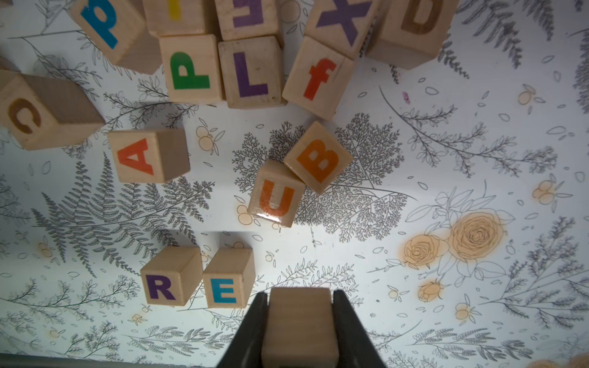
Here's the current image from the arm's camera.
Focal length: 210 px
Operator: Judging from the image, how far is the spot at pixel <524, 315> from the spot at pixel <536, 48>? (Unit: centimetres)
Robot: Approximately 19.6 cm
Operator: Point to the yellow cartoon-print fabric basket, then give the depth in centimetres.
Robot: There isn't a yellow cartoon-print fabric basket in this view.
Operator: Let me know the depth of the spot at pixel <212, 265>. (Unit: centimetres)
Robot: Approximately 15.1 cm
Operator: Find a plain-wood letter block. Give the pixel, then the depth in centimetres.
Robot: <299, 325>, 8.4 cm
